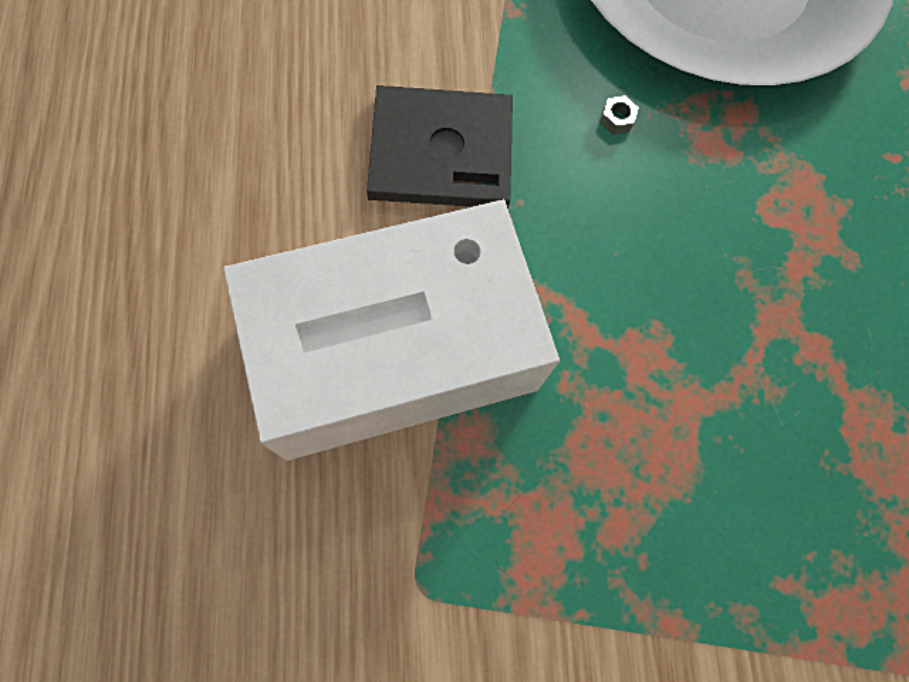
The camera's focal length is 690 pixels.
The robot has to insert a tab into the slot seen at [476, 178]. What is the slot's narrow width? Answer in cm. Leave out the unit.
0.8
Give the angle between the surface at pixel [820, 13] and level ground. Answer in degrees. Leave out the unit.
20
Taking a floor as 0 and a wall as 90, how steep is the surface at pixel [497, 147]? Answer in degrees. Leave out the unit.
0
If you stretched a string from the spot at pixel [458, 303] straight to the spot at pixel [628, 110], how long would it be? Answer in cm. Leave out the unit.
19.2
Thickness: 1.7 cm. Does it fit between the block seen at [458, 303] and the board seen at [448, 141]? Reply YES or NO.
YES.
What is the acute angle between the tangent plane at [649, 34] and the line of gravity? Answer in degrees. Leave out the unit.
67
